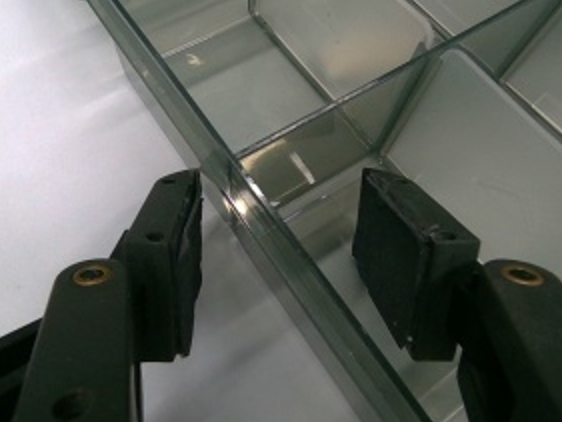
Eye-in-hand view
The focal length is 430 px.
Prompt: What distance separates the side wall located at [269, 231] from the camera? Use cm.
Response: 7.0

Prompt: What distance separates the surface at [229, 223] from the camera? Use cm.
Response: 10.9

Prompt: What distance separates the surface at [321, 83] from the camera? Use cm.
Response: 12.9

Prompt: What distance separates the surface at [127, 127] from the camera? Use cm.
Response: 12.1

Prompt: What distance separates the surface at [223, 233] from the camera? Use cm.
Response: 11.1

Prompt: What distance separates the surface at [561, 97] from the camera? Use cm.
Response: 12.4

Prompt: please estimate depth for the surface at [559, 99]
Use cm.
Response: 12.4

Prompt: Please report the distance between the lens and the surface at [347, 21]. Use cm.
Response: 10.5

